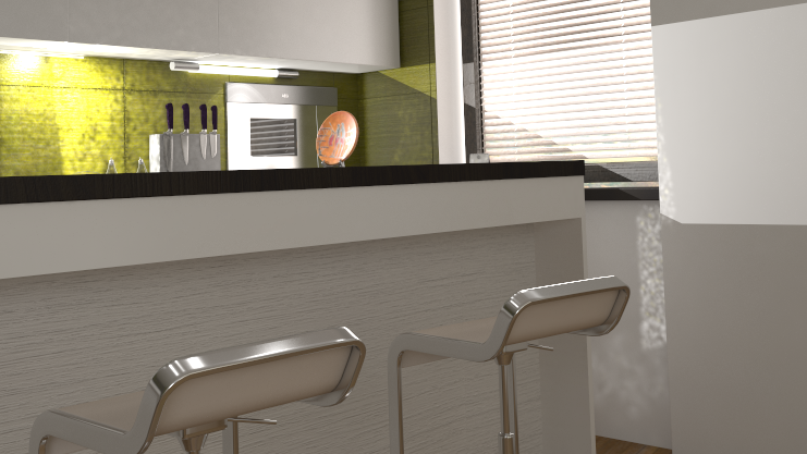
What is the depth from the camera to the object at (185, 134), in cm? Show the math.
Edge pixels: (186, 103), (185, 164)
Real size across the view: about 25.8 cm
Size in pixels = sqrt((186 - 185)^2 + (164 - 103)^2) = 61 px
Focal length: about 970 px
Depth = focal length * real size / size in pixels = 970 * 25.8 / 61 = 410.3 cm
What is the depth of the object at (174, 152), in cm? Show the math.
Edge pixels: (149, 155), (221, 155)
Real size across the view: about 30.8 cm
Size in pixels = 221 - 149 = 72 px
Depth = focal length * real size / size in pixels = 970 * 30.8 / 72 = 414.9 cm
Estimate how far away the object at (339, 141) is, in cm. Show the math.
Edge pixels: (336, 111), (336, 165)
Real size across the view: about 17.6 cm
Size in pixels = 165 - 111 = 54 px
Depth = focal length * real size / size in pixels = 970 * 17.6 / 54 = 316.1 cm
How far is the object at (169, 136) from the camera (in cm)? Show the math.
Edge pixels: (170, 102), (166, 170)
Real size across the view: about 28.2 cm
Size in pixels = sqrt((170 - 166)^2 + (170 - 102)^2) = 68 px
Depth = focal length * real size / size in pixels = 970 * 28.2 / 68 = 402.3 cm
